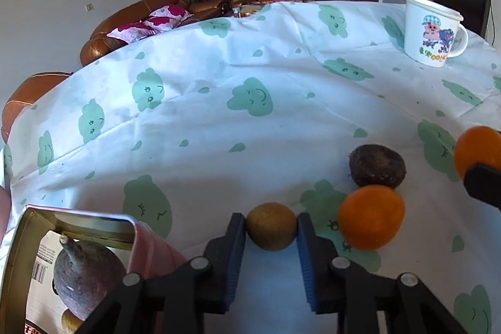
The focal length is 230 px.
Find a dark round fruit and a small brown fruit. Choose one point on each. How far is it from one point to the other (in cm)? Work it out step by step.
Dark round fruit: at (378, 166), depth ~ 12.5 cm
Small brown fruit: at (272, 231), depth ~ 10.8 cm
Offset in the image plane ~ 7.1 cm
Depth offset = 12.5 - 10.8 = 1.7 cm
Distance = sqrt(offset in the image plane**2 + depth offset**2) = sqrt(7.1**2 + 1.7**2) = 7.3 cm
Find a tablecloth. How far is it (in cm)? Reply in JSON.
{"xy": [239, 139], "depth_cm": 18.6}
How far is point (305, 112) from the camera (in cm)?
20.1
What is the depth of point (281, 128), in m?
0.189
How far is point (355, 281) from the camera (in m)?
0.066
